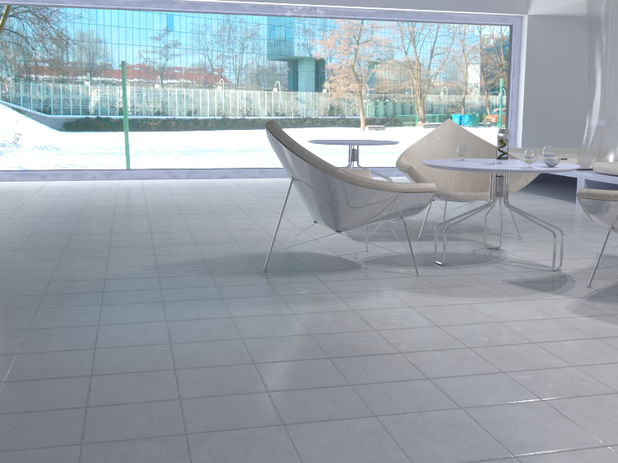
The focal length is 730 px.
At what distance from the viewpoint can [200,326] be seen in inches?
108

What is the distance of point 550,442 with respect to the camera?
71.7 inches

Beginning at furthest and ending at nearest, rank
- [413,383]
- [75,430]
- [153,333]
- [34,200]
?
[34,200]
[153,333]
[413,383]
[75,430]

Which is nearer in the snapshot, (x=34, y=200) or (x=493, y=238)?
(x=493, y=238)

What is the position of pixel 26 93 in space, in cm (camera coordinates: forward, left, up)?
(939, 364, 178)

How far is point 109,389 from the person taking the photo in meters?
2.13

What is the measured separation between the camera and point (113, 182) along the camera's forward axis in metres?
8.01

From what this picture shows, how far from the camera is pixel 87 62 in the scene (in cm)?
950

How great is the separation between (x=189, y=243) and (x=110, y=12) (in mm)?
6126

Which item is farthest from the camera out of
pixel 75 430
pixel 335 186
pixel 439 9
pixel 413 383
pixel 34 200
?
pixel 439 9

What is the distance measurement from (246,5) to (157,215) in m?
3.66

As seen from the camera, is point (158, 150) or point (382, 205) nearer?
point (382, 205)

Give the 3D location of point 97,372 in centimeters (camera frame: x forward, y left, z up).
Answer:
(227, 65, -43)

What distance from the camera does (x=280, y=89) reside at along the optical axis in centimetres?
1015

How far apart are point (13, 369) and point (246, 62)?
26.8ft

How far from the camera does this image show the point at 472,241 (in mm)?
4592

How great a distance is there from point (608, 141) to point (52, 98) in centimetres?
679

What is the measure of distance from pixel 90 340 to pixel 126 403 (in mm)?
606

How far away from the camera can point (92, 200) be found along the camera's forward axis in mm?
6437

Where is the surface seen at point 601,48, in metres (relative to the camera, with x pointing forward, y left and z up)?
(6.13, -2.48, 1.55)

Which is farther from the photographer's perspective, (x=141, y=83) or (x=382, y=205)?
(x=141, y=83)

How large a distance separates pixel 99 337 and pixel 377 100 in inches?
331

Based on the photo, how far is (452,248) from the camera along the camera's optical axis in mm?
4342
